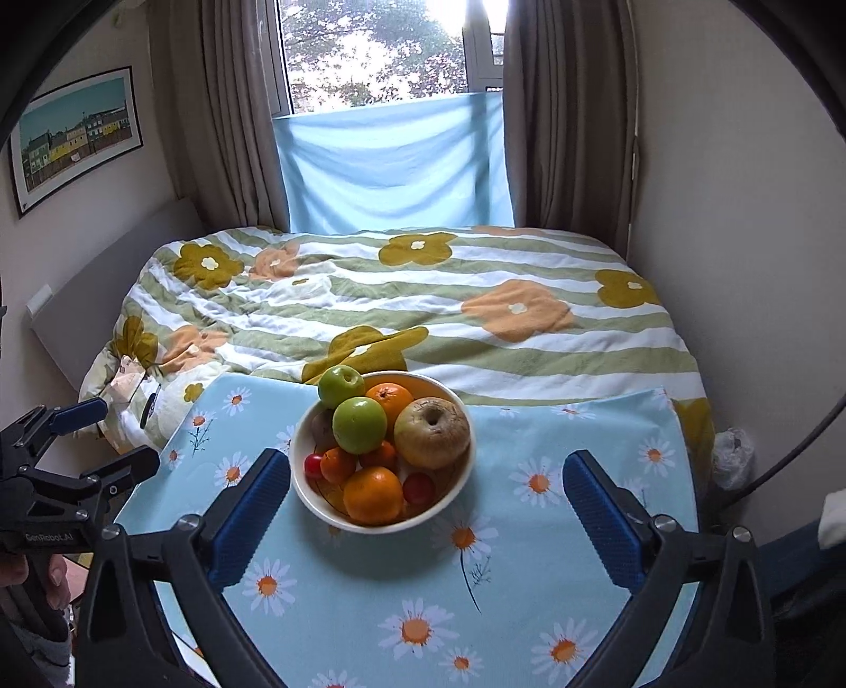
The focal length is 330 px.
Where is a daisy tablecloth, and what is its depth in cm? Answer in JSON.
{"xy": [529, 556], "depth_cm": 25.0}
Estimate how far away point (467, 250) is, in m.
1.031
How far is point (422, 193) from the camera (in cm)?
138.1
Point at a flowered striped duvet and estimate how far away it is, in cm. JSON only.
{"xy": [423, 307], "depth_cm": 85.4}
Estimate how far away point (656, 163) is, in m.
0.784
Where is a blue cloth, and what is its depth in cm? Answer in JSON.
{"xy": [394, 164], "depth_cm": 129.9}
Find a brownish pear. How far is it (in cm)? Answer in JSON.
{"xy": [432, 433], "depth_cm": 28.5}
